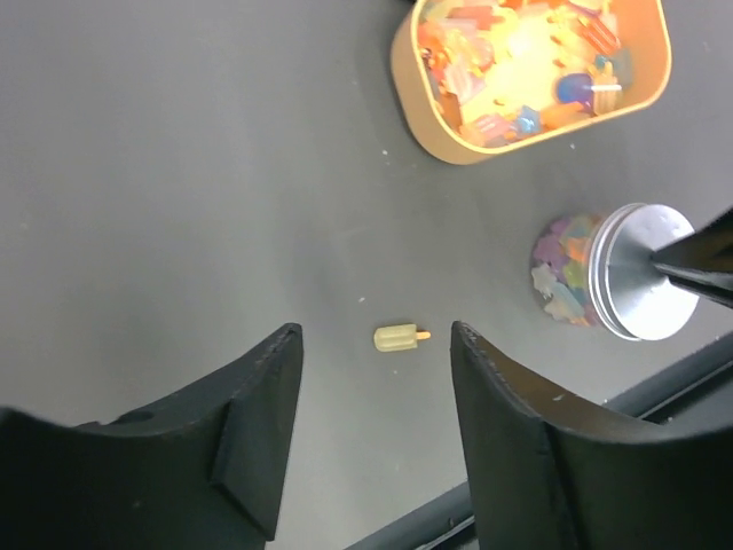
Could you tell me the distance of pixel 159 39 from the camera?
23.8cm

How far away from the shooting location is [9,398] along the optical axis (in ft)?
0.718

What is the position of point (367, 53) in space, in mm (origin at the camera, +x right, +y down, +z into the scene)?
(-3, -138, 277)

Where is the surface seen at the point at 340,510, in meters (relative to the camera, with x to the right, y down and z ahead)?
(-0.020, 0.146, 0.276)

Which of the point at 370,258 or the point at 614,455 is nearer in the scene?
the point at 614,455

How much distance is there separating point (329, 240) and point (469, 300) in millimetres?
104

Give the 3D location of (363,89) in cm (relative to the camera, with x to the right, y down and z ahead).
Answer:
(-0.5, -11.5, 27.6)

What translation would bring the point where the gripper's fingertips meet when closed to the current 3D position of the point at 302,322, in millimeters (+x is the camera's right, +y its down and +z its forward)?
(-42, 9, 117)

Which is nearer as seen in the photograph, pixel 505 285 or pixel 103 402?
pixel 103 402

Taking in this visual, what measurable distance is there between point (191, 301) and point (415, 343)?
0.137m

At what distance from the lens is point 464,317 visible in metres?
0.302

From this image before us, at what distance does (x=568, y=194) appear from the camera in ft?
1.078

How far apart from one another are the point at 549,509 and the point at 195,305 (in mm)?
221

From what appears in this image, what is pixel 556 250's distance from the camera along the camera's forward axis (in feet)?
0.988

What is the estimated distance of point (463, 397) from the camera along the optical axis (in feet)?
0.412

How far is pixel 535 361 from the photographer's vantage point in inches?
12.66

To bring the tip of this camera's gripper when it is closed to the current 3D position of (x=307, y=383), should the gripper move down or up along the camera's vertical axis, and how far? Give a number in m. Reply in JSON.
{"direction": "down", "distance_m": 0.045}

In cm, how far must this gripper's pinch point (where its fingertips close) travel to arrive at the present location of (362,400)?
14.3

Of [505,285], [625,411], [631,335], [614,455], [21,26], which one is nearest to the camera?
[614,455]

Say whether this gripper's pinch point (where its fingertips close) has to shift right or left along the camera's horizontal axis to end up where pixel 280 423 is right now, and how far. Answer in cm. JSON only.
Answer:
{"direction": "left", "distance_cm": 2.5}

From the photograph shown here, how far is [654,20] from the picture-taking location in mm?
301

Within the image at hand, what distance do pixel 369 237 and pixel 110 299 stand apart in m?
0.148

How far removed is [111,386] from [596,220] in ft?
0.988

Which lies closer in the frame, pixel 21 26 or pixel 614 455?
pixel 614 455

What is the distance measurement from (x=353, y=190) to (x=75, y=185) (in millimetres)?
149

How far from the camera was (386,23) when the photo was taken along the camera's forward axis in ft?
0.920

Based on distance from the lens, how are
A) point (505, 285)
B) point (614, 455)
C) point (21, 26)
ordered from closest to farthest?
point (614, 455) < point (21, 26) < point (505, 285)
